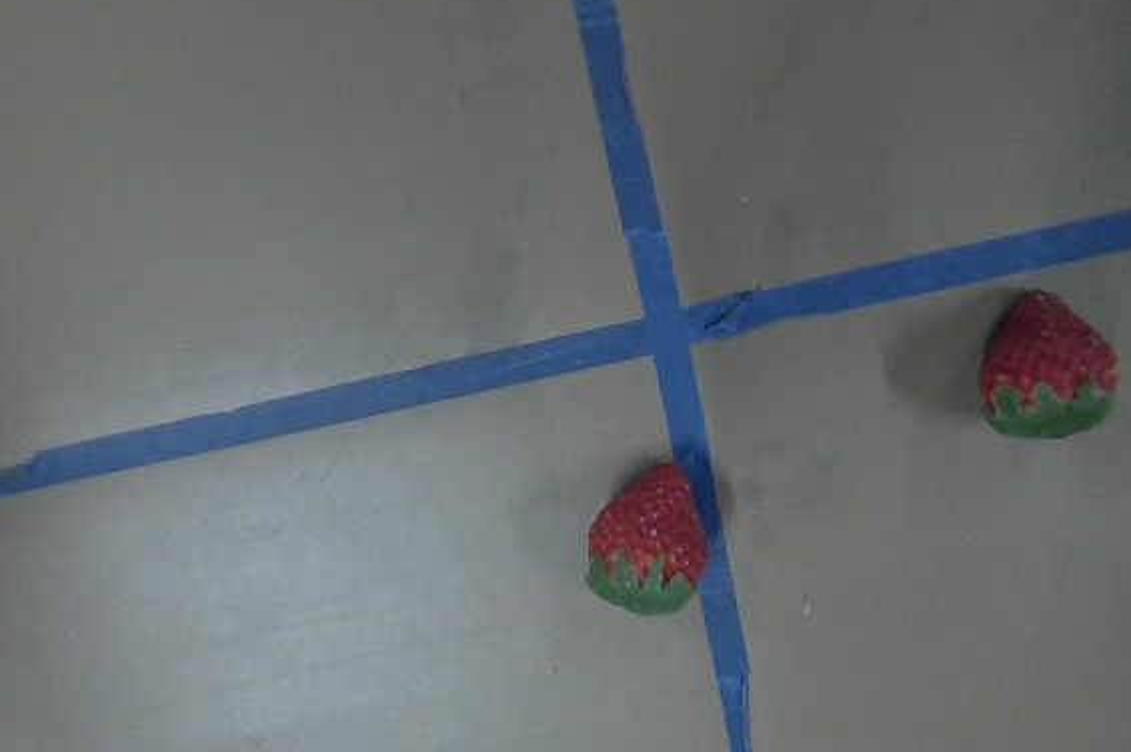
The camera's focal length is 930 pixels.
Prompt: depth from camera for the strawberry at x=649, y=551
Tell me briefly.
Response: The depth of the strawberry at x=649, y=551 is 22.8 cm.

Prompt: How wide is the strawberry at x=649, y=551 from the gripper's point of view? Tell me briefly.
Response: The strawberry at x=649, y=551 is approximately 2.9 cm in width.

